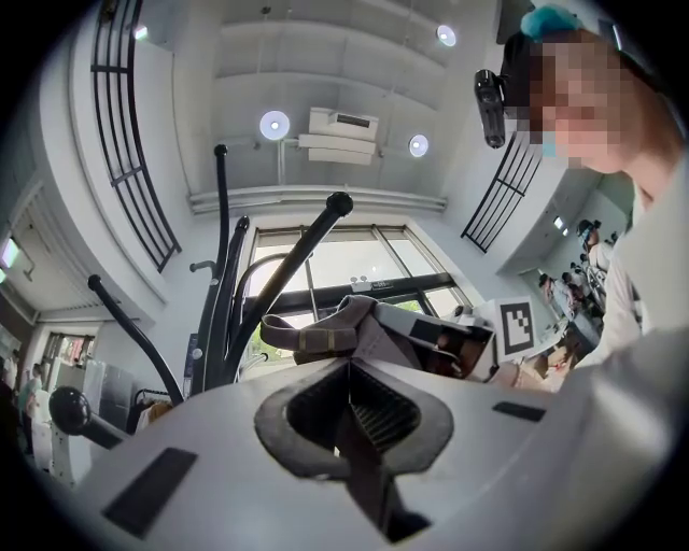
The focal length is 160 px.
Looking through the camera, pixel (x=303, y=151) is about 9.5 feet away.
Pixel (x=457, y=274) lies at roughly 9.1 feet from the camera.
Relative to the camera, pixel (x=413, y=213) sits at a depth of 13.0 feet.
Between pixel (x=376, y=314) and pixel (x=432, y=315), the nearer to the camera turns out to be pixel (x=376, y=314).
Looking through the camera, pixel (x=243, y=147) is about 8.6 feet away.
